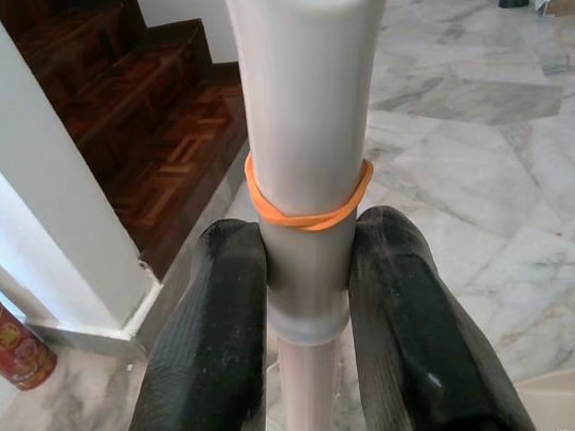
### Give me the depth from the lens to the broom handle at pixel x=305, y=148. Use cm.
6.8 centimeters

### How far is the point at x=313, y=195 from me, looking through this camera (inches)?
2.9 inches

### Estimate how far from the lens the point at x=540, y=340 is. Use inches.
34.7 inches

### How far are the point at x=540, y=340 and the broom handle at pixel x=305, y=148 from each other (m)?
0.995 meters

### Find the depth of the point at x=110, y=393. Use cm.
95.6 centimeters

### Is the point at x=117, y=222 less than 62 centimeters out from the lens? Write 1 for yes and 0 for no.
0

